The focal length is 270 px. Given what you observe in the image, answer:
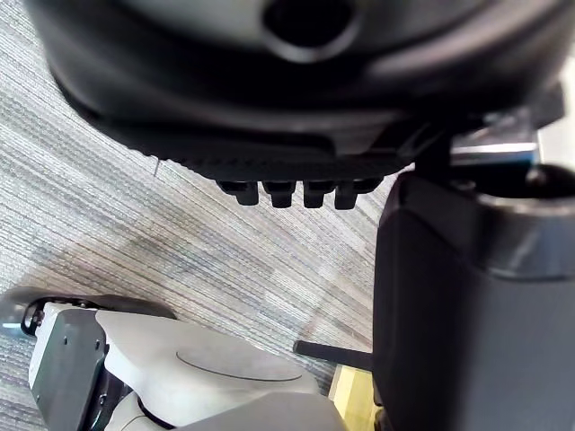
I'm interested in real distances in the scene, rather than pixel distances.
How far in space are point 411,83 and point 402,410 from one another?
61 mm

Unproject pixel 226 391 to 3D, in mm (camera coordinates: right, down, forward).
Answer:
(-23, 52, 87)

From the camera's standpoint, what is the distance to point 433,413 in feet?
0.148

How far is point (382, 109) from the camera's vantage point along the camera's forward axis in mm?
48

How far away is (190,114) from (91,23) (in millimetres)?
18

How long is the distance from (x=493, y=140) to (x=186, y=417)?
4.19 inches

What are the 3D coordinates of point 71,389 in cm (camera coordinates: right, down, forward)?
(-11.5, 8.1, 13.4)

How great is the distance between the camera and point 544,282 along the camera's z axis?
3.6 centimetres

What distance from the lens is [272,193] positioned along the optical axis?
11.9 cm

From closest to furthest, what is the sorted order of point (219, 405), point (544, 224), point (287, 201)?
1. point (544, 224)
2. point (219, 405)
3. point (287, 201)

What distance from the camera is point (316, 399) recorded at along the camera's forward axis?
0.313 feet

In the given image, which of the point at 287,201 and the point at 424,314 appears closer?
the point at 424,314

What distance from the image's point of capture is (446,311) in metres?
0.043

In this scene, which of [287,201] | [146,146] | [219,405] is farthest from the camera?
[287,201]

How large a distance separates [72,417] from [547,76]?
20.7cm

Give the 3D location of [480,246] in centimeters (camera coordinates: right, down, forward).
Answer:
(2.6, 0.2, 3.8)

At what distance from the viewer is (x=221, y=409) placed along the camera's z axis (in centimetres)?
8.1

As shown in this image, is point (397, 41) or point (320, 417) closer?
point (397, 41)

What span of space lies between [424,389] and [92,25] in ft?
0.258

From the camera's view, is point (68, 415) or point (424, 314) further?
point (68, 415)

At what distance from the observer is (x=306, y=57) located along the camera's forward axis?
0.140 feet

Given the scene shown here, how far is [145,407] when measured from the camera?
0.090m

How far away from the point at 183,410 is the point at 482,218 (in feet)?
0.313
